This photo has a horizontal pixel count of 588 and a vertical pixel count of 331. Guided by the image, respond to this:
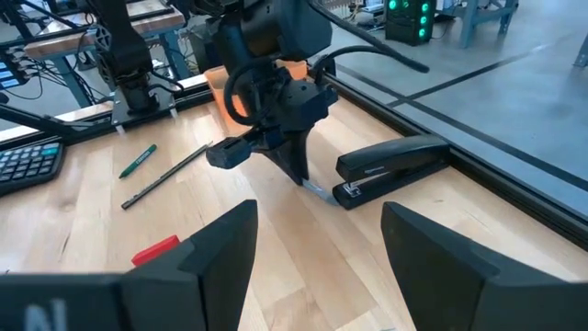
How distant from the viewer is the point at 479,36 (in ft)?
10.444

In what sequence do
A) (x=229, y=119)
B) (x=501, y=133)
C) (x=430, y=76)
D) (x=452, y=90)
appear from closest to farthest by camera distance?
(x=229, y=119), (x=501, y=133), (x=452, y=90), (x=430, y=76)

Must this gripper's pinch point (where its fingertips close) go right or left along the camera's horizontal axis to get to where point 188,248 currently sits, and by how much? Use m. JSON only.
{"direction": "left", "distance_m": 0.035}

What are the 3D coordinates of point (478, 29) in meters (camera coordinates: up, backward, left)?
(1.504, -3.325, -2.078)

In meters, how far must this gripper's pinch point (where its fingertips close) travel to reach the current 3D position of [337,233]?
0.229

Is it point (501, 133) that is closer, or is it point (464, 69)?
point (501, 133)

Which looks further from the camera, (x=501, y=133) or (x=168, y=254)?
(x=501, y=133)

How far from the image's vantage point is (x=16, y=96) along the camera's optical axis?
5.211 feet

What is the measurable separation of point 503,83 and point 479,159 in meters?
2.502

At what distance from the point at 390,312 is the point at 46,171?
545mm

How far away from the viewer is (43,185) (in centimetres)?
47.7

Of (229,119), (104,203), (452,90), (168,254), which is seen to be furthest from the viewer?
(452,90)

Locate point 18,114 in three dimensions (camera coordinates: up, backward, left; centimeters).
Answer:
(8.6, -52.0, 48.3)

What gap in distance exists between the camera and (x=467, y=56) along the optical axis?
9.239 feet

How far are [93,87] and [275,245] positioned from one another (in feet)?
6.517

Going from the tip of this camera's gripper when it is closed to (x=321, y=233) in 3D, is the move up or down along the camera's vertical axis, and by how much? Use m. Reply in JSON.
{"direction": "down", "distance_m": 0.058}

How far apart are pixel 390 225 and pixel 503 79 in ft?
9.463

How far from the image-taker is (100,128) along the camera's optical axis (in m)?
0.583

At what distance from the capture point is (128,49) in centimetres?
52.3

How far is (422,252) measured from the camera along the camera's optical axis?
0.079m

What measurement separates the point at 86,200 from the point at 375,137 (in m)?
0.439

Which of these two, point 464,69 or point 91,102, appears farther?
point 464,69

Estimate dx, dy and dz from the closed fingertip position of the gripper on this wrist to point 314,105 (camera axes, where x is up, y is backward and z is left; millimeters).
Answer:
(79, -201, -11)

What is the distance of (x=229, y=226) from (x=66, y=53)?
1.915 metres

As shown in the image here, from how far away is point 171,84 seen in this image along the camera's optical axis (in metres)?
0.678

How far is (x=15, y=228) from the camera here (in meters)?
0.404

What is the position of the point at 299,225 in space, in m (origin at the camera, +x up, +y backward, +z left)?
(-0.071, -0.344, -0.006)
